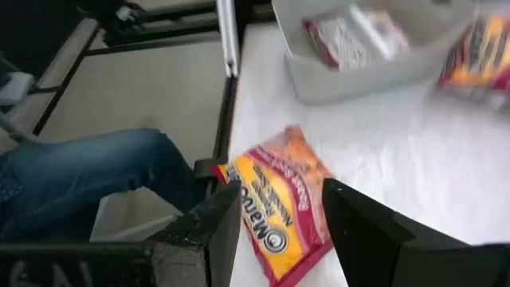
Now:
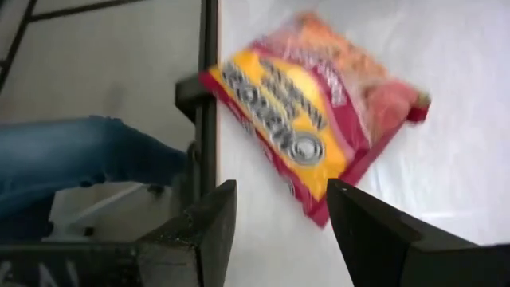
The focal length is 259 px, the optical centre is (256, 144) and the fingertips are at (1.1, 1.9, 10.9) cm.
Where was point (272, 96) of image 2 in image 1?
[257, 196]
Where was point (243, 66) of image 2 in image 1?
[241, 169]
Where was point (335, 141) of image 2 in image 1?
[296, 237]
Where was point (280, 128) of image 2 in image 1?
[260, 222]
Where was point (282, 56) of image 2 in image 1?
[269, 165]
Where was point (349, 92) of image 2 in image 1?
[311, 201]
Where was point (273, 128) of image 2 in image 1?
[255, 221]
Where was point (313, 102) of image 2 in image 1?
[285, 205]
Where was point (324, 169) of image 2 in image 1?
[286, 257]
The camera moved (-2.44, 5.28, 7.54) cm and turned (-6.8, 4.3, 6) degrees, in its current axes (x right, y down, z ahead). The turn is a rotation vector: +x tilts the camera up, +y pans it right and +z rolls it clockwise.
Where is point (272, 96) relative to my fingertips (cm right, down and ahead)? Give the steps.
In image 1: (257, 196)
Lens distortion: small
Corrected for the turn = (257, 196) rotated by (6.8, -4.3, -6) degrees = (241, 165)
Shift in y = 165 − 96 = 69 px
Pixels from centre = 165 − 144 = 21 px
Depth = (focal length × move down − pixels from centre × move ahead) ÷ shift = (259 × 5.28 − 21 × 7.54) ÷ 69 = (1367.52 − 158.34) ÷ 69 = 1209.18 ÷ 69 = 17.5 cm
Right of the camera = (x − centre x) × depth ÷ focal length = (272 − 256) × 17.5 ÷ 259 = 1.1 cm
Down from the camera = (y − centre y) × depth ÷ focal length = (96 − 144) × 17.5 ÷ 259 = -3.2 cm
From the fingertips = (right, down, depth) − fingertips = (1.1, -3.2, 17.5) − (1.1, 1.9, 10.9) = (0.0, -5.1, 6.6) cm
Would the fingertips close on that exact spot? no
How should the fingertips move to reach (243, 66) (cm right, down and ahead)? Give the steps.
In image 1: (241, 169)
Lens distortion: small
Corrected for the turn = (241, 169) rotated by (6.8, -4.3, -6) degrees = (223, 141)
Shift in y = 141 − 66 = 75 px
Pixels from centre = 141 − 144 = -3 px
Depth = (focal length × move down − pixels from centre × move ahead) ÷ shift = (259 × 5.28 − (-3) × 7.54) ÷ 75 = (1367.52 − (-22.62)) ÷ 75 = 1390.14 ÷ 75 = 18.5 cm
Right of the camera = (x − centre x) × depth ÷ focal length = (243 − 256) × 18.5 ÷ 259 = -0.9 cm
Down from the camera = (y − centre y) × depth ÷ focal length = (66 − 144) × 18.5 ÷ 259 = -5.6 cm
From the fingertips = (right, down, depth) − fingertips = (-0.9, -5.6, 18.5) − (1.1, 1.9, 10.9) = (-2.0, -7.5, 7.6) cm
Would the fingertips close on that exact spot? no
